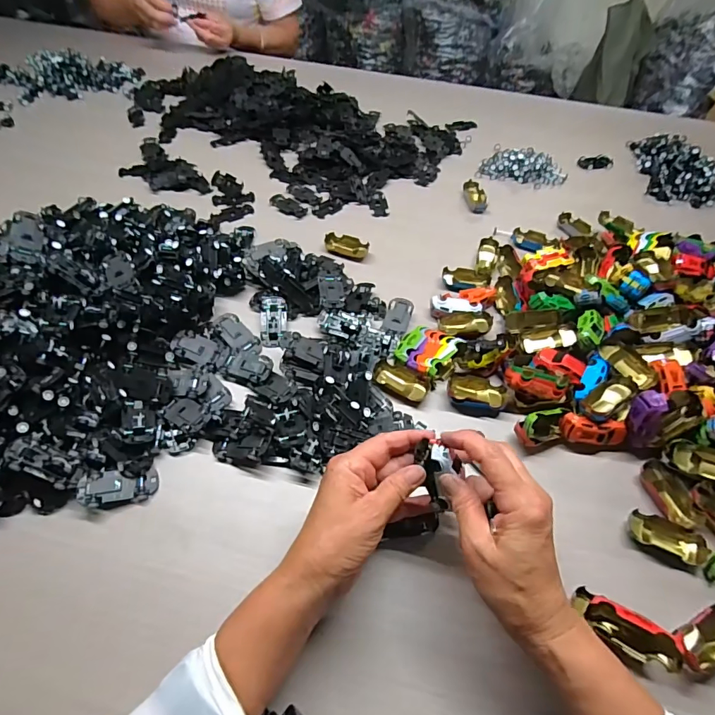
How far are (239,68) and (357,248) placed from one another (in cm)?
54.7

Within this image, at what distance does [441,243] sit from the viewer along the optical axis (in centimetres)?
66.2

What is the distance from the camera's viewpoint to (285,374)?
478mm

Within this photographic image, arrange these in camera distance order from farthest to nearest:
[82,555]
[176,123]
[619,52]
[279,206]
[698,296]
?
[619,52] → [176,123] → [279,206] → [698,296] → [82,555]

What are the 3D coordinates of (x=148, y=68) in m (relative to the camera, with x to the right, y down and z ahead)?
(-0.453, -0.627, 0.943)

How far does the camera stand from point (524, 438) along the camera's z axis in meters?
0.43

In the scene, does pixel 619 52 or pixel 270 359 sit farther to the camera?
pixel 619 52

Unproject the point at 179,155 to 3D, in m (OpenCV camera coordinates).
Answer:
(-0.311, -0.352, 0.760)

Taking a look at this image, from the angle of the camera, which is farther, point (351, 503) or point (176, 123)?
point (176, 123)

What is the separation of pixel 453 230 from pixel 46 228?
0.55m

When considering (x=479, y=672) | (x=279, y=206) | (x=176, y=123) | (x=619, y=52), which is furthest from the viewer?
(x=619, y=52)

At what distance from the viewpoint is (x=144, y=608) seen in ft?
1.19

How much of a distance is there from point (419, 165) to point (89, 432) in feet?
2.12

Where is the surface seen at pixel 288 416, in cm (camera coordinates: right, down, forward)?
(-7.1, 6.0, 44.3)

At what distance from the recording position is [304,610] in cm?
28.9

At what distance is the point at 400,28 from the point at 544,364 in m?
2.12

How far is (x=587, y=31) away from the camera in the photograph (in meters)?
1.98

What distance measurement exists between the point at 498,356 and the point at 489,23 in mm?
2025

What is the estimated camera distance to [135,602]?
0.36 m

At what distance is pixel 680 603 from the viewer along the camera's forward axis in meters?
0.37

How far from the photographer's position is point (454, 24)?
1.85 metres

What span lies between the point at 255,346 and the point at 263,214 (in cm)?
26.2
